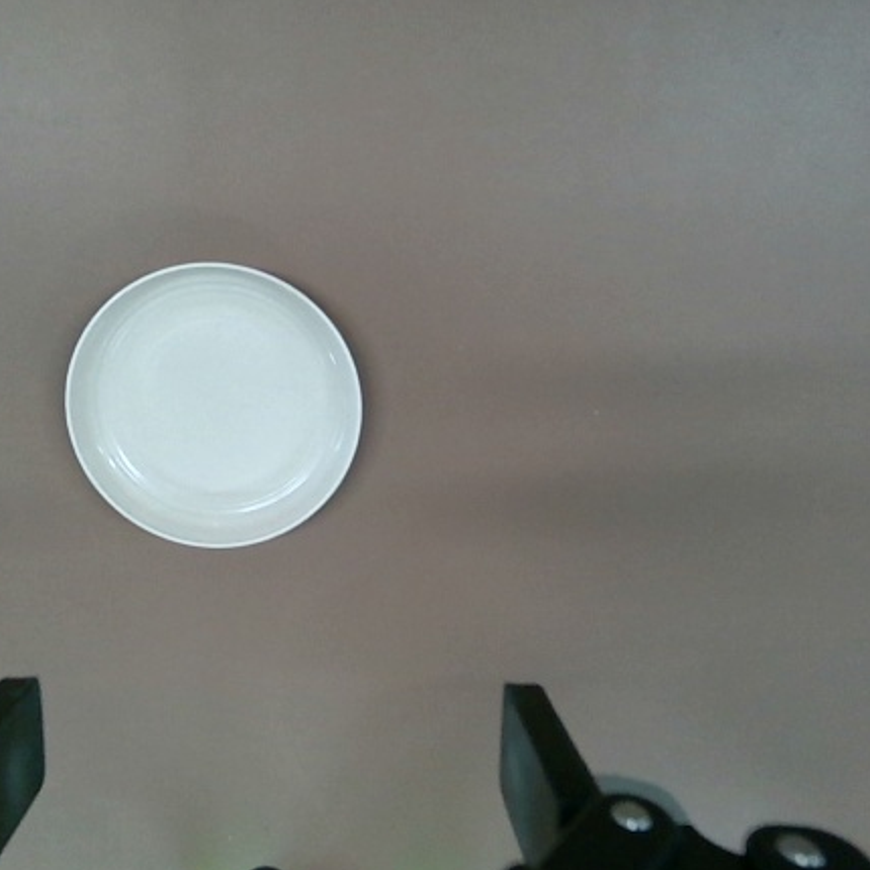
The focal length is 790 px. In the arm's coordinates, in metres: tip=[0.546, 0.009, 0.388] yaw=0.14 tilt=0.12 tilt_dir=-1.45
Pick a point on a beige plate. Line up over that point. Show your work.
Beige plate: pixel (215, 403)
Where the gripper would land: (310, 369)
Gap right in the image ≈ -0.066 m
Gap up in the image ≈ -0.023 m
Image right, in the arm's axes = (cos(yaw), sin(yaw)) = (cos(0.14), sin(0.14)) = (0.990, 0.140)
Image up, in the arm's axes = (-sin(yaw), cos(yaw)) = (-0.140, 0.990)
Move = gap right × image right + gap up × image up = -0.066 × (0.990, 0.140) + (-0.023) × (-0.140, 0.990) = (-0.062, -0.032) m
New position = tip + move = (0.546, 0.009) + (-0.062, -0.032) = (0.484, -0.023) m
Length of the move = √((-0.062)² + (-0.032)²) = 0.070 m
Already lined up (within 0.02 m)? 0.070 ≥ 0.02, so no
